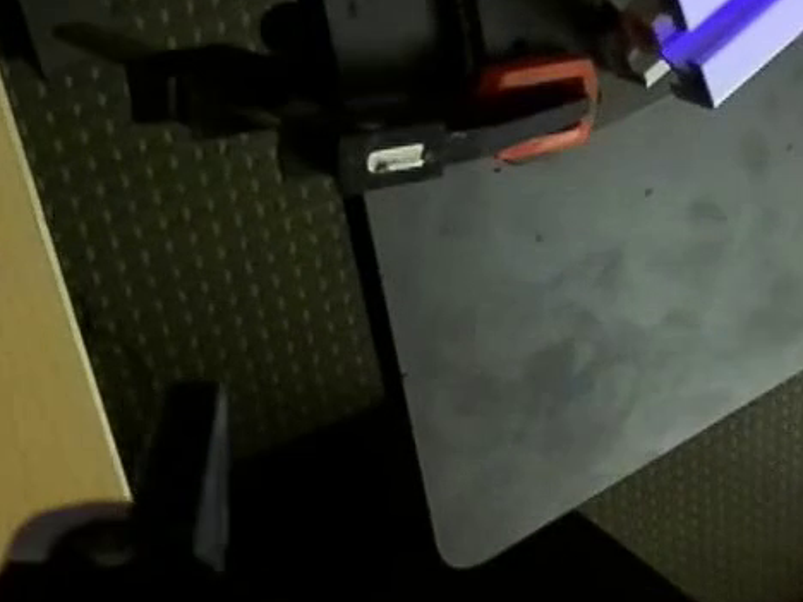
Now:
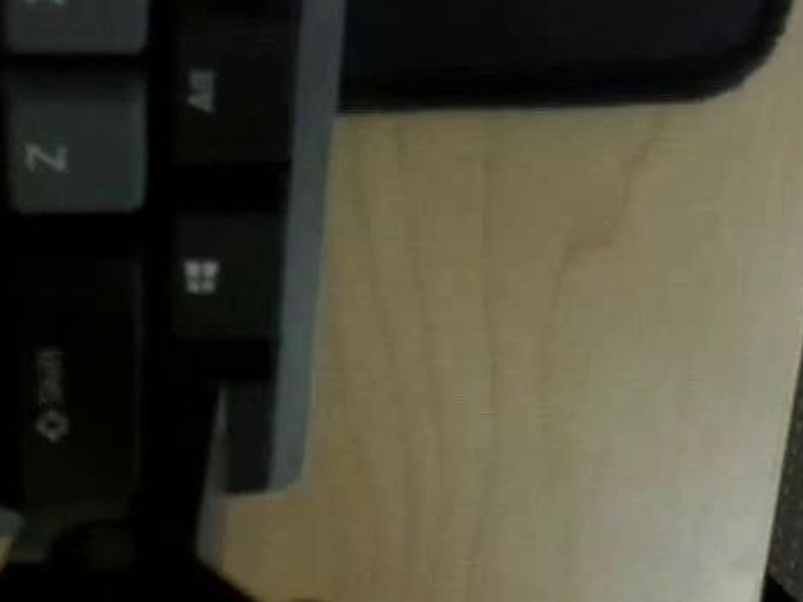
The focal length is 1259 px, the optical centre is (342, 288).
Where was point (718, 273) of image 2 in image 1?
[14, 417]
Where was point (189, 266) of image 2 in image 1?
out of view
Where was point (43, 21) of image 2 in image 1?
out of view
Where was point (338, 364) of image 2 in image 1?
out of view
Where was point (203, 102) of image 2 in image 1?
out of view
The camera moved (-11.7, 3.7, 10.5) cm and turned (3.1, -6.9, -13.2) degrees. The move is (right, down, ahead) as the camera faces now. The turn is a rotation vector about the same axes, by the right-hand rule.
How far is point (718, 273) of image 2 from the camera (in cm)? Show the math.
Match in image 1: (14, 417)
Lens distortion: small
With the camera's turn undone = (14, 417) rotated by (-3.1, 6.9, 13.2) degrees = (141, 422)
Shift in x = 141 − 718 = -577 px
Pixels from centre = 141 − 342 = -201 px
Depth = (focal length × move right − pixels from centre × move ahead) ÷ shift = (1259 × (-11.7) − (-201) × 10.5) ÷ (-577) = (-14730.3 − (-2110.5)) ÷ (-577) = -12619.8 ÷ (-577) = 21.9 cm
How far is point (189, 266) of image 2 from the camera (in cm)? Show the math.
Match in image 1: out of view, so can't triangulate
Estimated depth ≈ 15.6 cm
